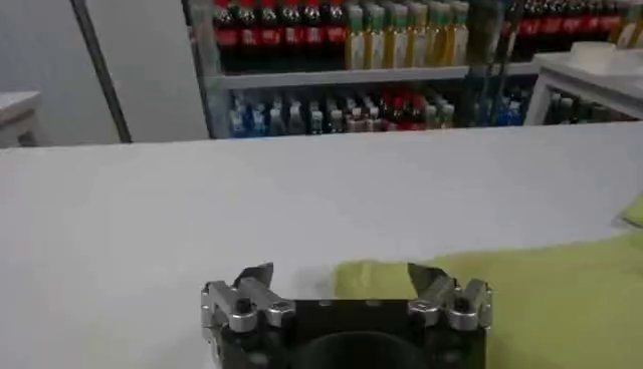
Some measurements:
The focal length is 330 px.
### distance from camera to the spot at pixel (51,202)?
0.366 m

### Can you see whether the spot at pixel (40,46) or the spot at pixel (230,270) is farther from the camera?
the spot at pixel (40,46)

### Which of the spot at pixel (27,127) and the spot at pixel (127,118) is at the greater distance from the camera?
the spot at pixel (127,118)

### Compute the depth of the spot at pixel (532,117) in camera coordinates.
1.108 m

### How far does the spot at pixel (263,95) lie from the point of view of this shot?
1.377 m

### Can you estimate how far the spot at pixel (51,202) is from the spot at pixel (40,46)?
1.725 m

